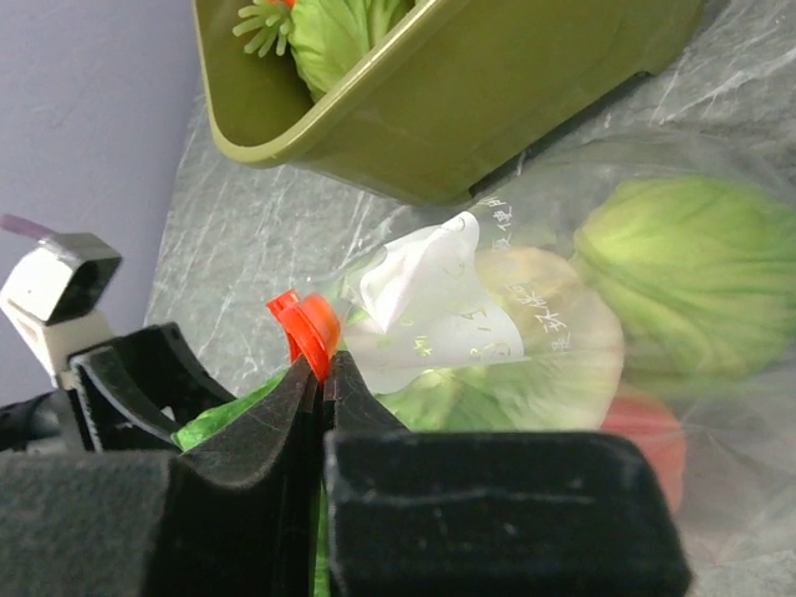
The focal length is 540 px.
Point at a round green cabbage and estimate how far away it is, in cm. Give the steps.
Location: (695, 258)
Endpoints: (692, 175), (700, 378)
Size in pixels = √((700 − 692)² + (378 − 175)²) = 203 px
Real size ≈ 9.3 cm
Depth = focal length × real size ÷ size in pixels = 540 × 9.3 ÷ 203 = 24.7 cm
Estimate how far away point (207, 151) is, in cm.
67.5
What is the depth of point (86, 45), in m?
0.650
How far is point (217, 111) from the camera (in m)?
0.330
